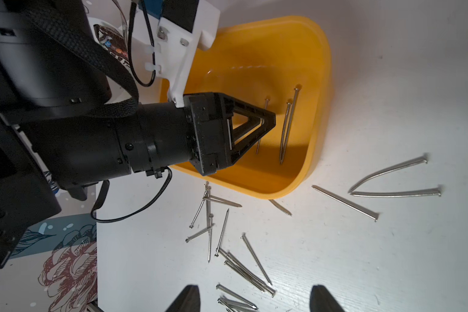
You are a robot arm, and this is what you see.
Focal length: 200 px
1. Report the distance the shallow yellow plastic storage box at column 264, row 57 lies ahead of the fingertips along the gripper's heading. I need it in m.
about 0.232 m
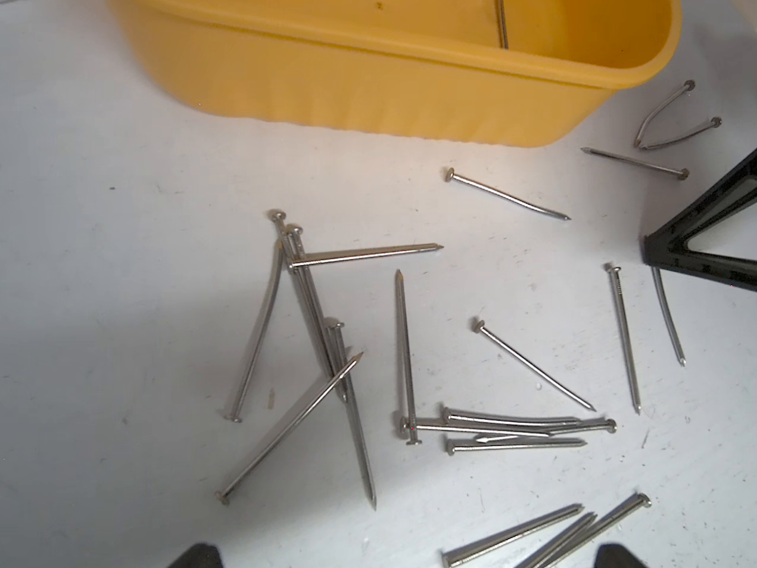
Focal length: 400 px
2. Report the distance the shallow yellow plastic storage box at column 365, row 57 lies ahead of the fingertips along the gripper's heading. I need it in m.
about 0.106 m
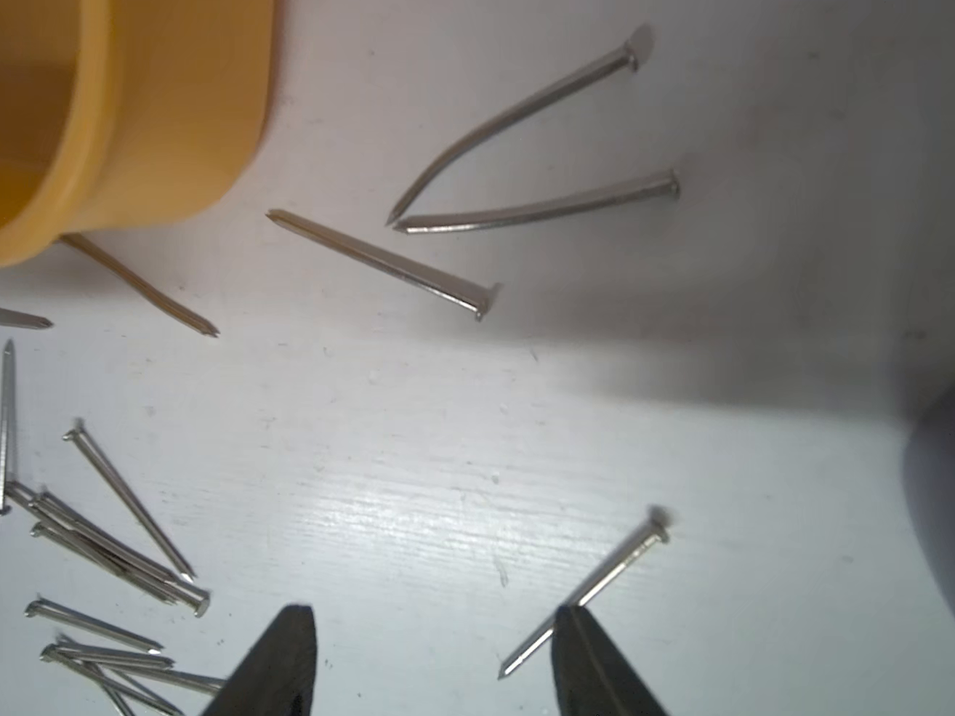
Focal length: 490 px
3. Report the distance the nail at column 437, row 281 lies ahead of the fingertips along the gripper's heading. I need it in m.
about 0.075 m
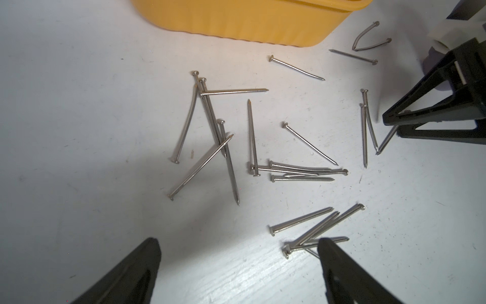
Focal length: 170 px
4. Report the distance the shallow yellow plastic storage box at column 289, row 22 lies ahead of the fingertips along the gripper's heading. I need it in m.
about 0.135 m
